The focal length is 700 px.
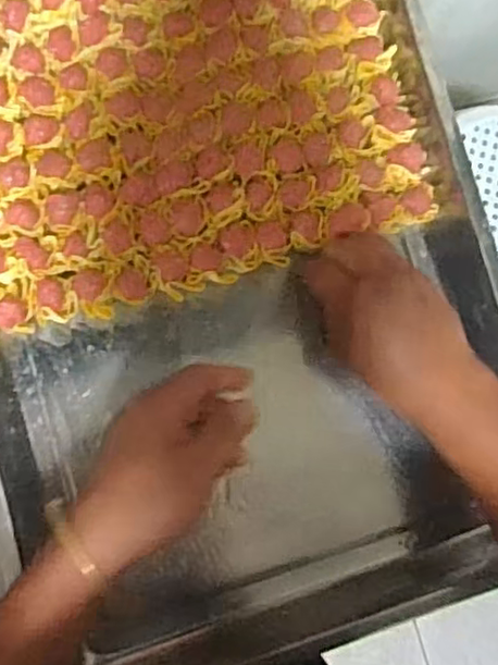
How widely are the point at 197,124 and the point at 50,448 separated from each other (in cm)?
26.0

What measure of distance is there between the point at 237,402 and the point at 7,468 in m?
0.162

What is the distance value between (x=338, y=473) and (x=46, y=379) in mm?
257

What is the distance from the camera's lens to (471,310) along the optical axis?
0.550m

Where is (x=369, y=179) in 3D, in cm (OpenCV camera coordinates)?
(9.1, -11.7, 52.9)

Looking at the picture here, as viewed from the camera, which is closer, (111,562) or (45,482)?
(111,562)

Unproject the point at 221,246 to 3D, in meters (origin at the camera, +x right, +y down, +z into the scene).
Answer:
(-0.020, -0.063, 0.511)

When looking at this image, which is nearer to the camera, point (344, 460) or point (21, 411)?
point (21, 411)

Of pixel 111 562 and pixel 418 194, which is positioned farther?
pixel 418 194

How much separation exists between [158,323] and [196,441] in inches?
5.42

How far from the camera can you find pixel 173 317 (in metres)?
0.526

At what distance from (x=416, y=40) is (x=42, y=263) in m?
0.324

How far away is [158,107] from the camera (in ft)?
1.677

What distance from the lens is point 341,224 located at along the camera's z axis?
0.526 metres

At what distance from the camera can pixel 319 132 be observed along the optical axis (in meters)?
0.529

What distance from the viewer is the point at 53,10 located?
1.651 feet

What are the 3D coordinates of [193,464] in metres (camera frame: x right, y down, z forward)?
(-0.033, 0.076, 0.413)

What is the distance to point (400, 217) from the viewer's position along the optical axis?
1.754ft

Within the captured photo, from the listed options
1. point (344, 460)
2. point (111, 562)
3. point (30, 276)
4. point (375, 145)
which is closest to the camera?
point (111, 562)

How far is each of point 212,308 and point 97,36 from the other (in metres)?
0.217

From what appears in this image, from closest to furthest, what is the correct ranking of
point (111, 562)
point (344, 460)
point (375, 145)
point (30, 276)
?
point (111, 562)
point (30, 276)
point (375, 145)
point (344, 460)

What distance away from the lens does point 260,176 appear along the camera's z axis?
0.519 meters

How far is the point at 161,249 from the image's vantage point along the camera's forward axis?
0.504 meters
